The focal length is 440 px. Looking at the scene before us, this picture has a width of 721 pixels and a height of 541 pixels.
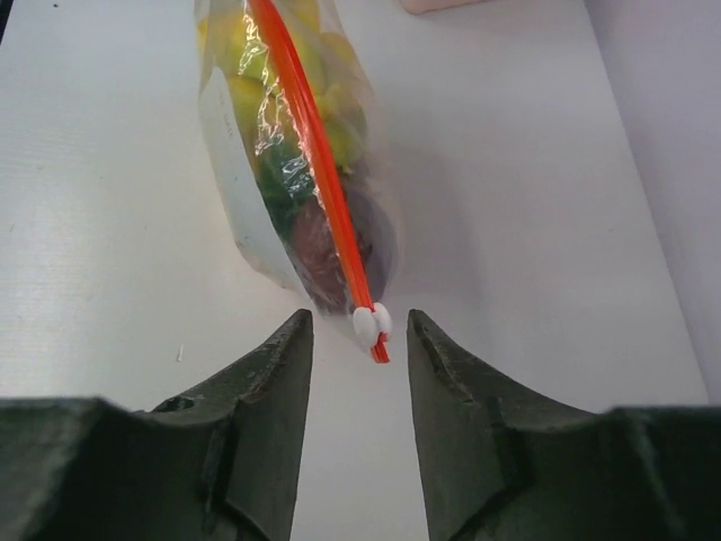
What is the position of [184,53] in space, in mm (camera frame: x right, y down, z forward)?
(-183, -220, 443)

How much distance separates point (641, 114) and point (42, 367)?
2.315 feet

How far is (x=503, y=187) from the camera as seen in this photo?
48.8 centimetres

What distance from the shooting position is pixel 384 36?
1.712ft

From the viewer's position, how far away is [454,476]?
7.7cm

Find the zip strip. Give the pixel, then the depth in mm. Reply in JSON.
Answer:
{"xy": [305, 141], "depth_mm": 178}

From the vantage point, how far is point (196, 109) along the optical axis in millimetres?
424

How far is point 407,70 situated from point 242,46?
0.349 metres

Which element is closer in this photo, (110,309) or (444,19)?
(110,309)

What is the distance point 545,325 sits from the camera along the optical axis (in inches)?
17.36

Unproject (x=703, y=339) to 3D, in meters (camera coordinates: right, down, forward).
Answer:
(0.377, 0.077, 0.484)

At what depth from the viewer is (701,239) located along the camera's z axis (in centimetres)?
49.0

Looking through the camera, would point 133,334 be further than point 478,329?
No

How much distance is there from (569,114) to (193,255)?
1.589 feet

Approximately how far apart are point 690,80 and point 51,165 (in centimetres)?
67.7

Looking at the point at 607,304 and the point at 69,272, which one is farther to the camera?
the point at 607,304

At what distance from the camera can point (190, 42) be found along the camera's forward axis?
0.450 meters

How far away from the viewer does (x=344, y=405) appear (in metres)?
0.365
